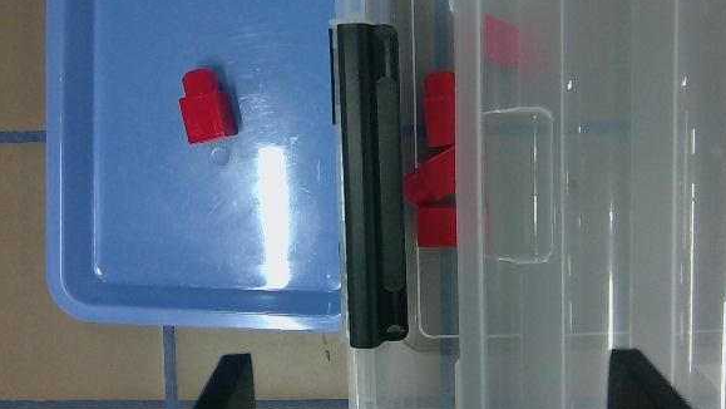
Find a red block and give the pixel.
(205, 106)
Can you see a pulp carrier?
nope
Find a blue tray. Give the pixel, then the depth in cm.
(117, 227), 49.7 cm
